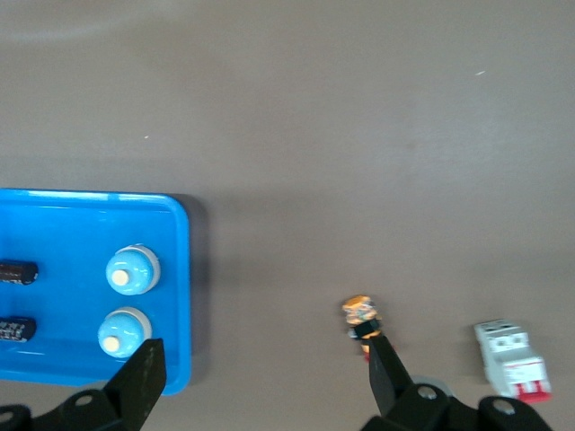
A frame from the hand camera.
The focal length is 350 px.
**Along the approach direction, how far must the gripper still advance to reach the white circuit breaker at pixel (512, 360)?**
About 19 centimetres.

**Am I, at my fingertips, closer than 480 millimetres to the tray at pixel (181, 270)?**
Yes.

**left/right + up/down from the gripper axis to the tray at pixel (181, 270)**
Left by 12 centimetres and down by 4 centimetres.

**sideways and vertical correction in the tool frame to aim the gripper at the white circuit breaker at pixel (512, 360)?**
Right by 25 centimetres and down by 11 centimetres.

